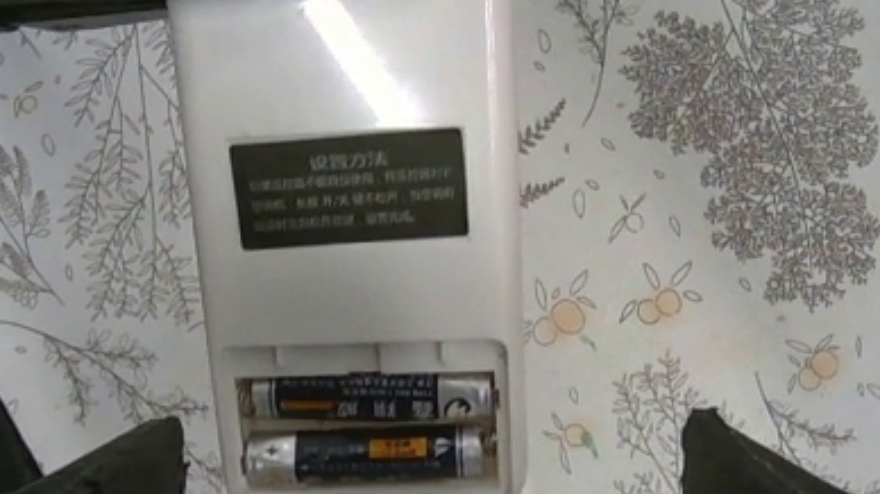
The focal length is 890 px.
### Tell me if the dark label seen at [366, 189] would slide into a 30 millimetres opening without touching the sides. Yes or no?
Yes.

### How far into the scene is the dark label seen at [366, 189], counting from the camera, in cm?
Looks like 14 centimetres.

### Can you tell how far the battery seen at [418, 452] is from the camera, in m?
It's roughly 0.15 metres from the lens.

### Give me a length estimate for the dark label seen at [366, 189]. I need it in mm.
Roughly 36 millimetres.

